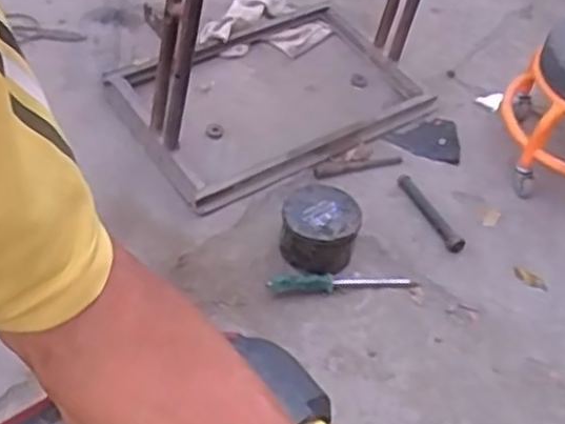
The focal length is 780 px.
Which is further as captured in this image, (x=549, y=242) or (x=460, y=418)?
(x=549, y=242)

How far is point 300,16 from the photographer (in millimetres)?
1565

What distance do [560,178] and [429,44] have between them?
18.98 inches

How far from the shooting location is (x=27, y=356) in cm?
40.9

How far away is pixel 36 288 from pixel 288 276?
2.800 feet

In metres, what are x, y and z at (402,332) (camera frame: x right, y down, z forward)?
(0.178, 0.182, 1.191)

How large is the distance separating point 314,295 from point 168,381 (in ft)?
2.78

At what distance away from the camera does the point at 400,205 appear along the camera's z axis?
135.3 centimetres

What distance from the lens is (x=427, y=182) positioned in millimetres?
1403

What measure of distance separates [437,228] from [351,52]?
1.425 feet

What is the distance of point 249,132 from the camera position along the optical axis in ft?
4.59

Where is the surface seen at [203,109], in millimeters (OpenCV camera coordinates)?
(-145, -187, 1416)

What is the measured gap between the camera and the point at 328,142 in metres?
1.40

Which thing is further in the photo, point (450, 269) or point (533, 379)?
point (450, 269)

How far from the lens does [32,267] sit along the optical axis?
1.188 ft

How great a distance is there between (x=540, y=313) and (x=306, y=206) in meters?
0.40

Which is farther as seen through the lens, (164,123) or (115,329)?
(164,123)

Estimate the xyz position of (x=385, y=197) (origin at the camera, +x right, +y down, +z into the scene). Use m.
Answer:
(0.176, -0.026, 1.361)

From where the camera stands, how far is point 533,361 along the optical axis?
1.18 metres

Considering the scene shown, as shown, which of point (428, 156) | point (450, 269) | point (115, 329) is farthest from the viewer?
point (428, 156)

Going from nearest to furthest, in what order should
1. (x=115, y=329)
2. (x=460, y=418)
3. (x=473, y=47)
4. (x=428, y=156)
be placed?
(x=115, y=329), (x=460, y=418), (x=428, y=156), (x=473, y=47)

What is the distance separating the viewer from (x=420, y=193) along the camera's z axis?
4.460 ft

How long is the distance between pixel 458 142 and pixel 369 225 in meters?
0.26
